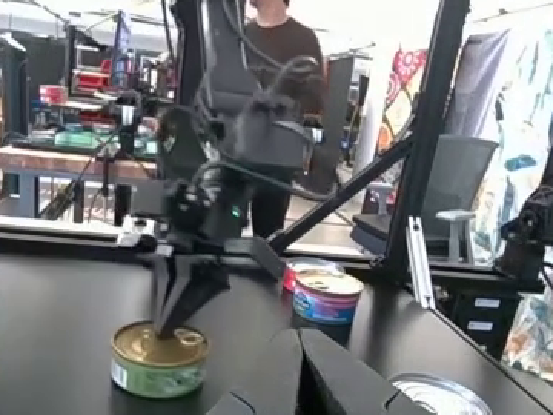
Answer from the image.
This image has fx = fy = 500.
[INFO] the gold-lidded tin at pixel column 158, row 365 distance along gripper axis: 28.3 cm.
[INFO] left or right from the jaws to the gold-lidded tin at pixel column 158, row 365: Left.
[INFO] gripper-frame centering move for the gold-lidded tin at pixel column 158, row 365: Left by 9.6 cm, down by 17.2 cm.
